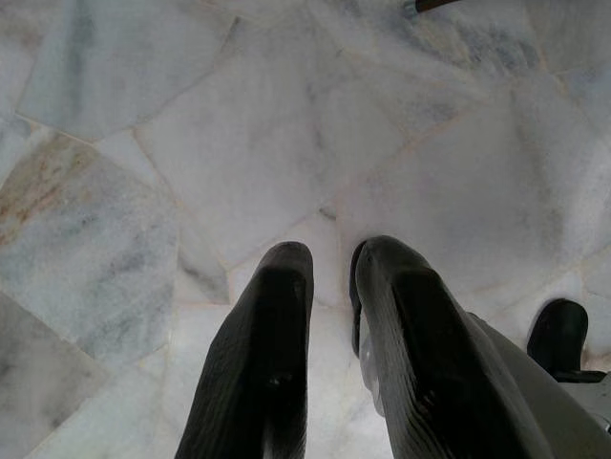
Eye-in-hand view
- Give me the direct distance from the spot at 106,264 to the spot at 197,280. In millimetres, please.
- 172 mm
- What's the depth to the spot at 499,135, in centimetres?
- 63.8 cm
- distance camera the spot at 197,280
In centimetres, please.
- 68.2 cm
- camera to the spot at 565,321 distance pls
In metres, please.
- 0.611 m
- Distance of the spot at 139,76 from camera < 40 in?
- yep
